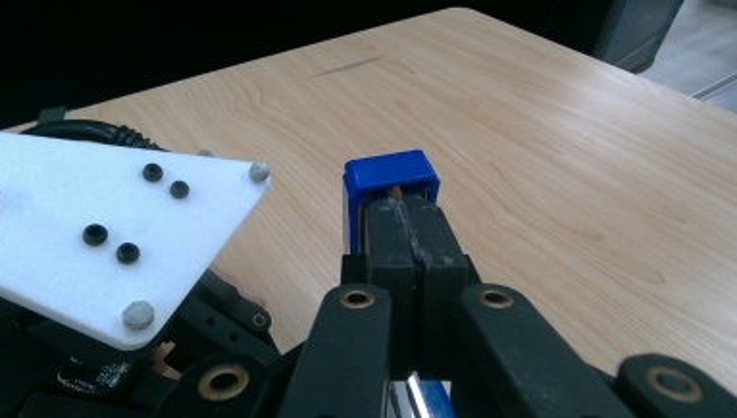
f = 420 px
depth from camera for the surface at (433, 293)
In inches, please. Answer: About 3 in from the camera.
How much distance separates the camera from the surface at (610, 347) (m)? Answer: Maybe 0.22 m.
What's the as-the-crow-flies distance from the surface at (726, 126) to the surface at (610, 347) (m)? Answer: Close to 0.29 m.
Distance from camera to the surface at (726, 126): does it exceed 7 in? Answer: yes
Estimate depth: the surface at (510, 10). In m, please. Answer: Approximately 1.17 m.
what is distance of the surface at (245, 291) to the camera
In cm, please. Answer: Depth: 24 cm.
